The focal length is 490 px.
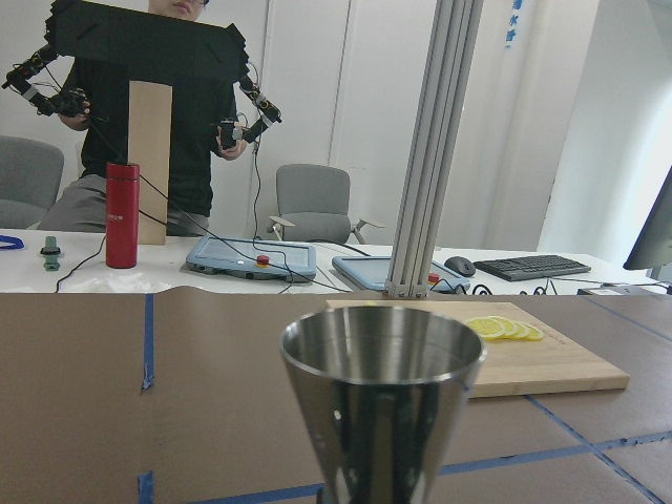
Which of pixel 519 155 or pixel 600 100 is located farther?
pixel 519 155

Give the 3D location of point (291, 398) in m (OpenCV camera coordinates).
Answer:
(-0.045, 0.142, 0.483)

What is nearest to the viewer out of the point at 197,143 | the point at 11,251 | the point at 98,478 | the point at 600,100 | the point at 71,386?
the point at 98,478

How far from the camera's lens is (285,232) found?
2388 mm

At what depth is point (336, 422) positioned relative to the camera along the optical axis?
0.10 meters

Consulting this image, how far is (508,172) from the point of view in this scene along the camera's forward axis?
267.0 cm

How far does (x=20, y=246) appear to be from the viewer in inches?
42.88

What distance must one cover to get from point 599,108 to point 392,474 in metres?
2.74

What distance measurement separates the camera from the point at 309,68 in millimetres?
2525

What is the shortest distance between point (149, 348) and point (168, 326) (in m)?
0.06

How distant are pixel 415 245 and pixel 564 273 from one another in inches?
37.32

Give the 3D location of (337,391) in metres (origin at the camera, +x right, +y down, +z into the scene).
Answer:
(0.000, 0.028, 0.099)

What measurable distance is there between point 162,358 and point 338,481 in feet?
1.49

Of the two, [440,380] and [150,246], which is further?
[150,246]

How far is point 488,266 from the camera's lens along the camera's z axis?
144.1 centimetres

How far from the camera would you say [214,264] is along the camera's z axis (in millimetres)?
1086

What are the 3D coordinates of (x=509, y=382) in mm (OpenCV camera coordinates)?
(192, 142, 540)

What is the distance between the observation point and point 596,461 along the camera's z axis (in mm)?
451

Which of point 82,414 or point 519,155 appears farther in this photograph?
point 519,155

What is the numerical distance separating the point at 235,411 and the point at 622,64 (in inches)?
104.60

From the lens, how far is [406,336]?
0.477 feet

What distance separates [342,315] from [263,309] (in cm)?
55.4

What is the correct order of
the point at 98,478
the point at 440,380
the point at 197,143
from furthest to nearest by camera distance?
the point at 197,143 > the point at 98,478 > the point at 440,380
